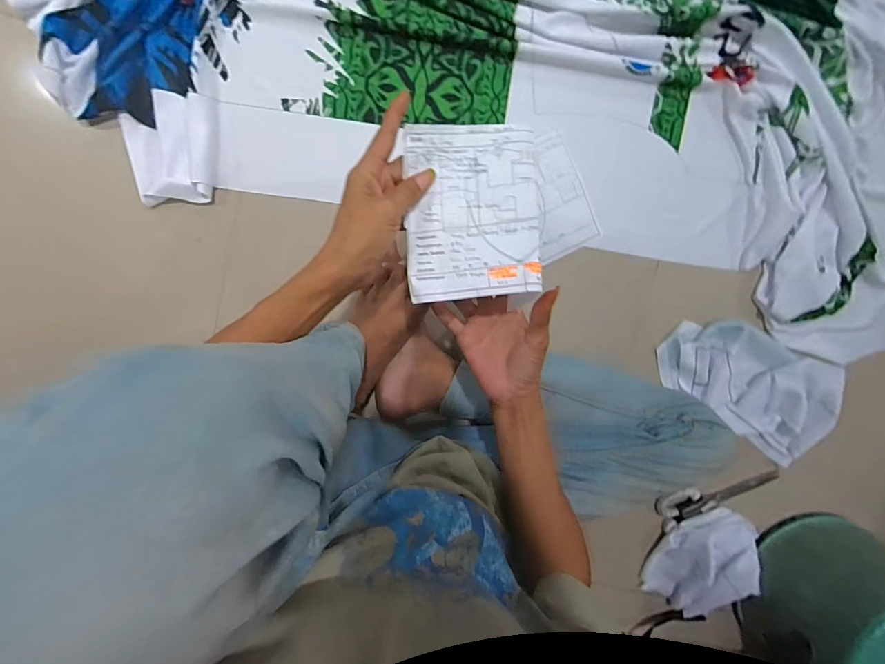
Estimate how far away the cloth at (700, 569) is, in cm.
65.5
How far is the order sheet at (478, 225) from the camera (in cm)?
35.8
